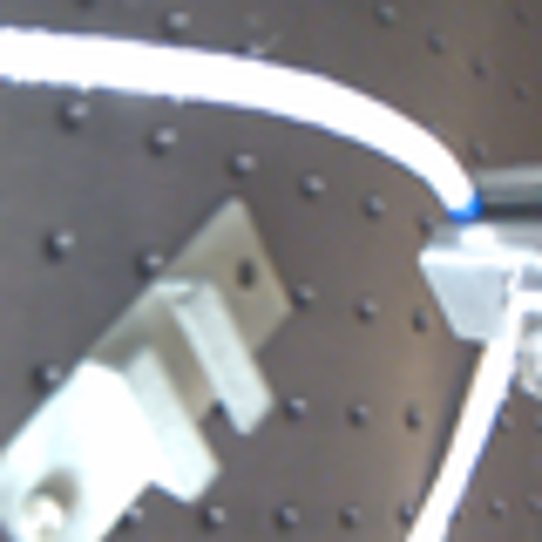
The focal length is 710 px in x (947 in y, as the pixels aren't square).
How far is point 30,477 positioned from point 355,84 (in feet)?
0.45

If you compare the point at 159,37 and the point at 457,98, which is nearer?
the point at 159,37

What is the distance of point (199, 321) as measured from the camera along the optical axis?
167 millimetres

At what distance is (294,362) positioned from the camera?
21.5cm

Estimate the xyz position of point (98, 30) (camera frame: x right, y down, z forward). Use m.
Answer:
(-0.046, -0.048, 0.182)

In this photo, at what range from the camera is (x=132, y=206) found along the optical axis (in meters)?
0.19

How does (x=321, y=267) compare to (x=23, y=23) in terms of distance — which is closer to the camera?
(x=23, y=23)

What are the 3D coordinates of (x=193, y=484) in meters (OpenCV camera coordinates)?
(-0.018, 0.038, 0.165)

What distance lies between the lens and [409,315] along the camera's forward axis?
0.24 metres

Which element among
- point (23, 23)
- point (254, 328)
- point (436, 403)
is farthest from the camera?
point (436, 403)

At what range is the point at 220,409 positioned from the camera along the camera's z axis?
0.20 meters

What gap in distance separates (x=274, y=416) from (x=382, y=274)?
2.12 inches

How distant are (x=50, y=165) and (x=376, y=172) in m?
0.11

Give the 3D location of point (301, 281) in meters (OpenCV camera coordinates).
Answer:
(0.009, 0.002, 0.217)

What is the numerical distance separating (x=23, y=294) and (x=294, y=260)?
0.08m

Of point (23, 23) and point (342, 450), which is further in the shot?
point (342, 450)

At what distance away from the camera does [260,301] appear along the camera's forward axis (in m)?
0.21

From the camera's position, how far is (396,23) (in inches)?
9.46

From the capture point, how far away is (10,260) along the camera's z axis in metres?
0.17

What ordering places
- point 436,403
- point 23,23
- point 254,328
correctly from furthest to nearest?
point 436,403, point 254,328, point 23,23

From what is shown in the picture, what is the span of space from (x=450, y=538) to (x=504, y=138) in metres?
0.12

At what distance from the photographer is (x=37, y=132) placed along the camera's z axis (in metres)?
0.17

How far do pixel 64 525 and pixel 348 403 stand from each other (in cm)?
9.6
